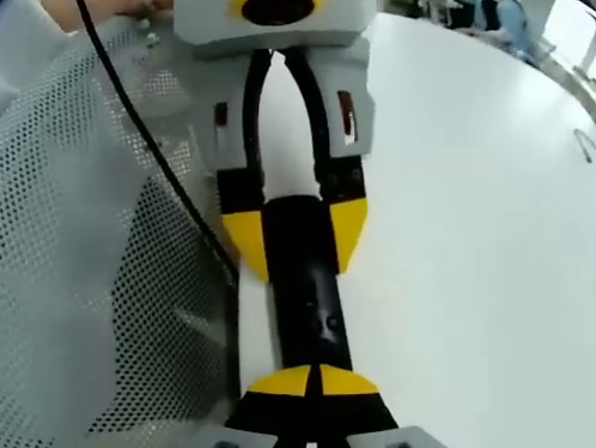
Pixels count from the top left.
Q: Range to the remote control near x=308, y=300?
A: 0.133 metres.
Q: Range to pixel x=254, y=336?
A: 0.138 metres.
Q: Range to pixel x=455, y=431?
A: 0.100 metres.
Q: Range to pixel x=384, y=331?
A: 0.139 metres.
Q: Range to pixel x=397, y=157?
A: 0.205 metres.
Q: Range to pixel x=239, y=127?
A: 0.112 metres.
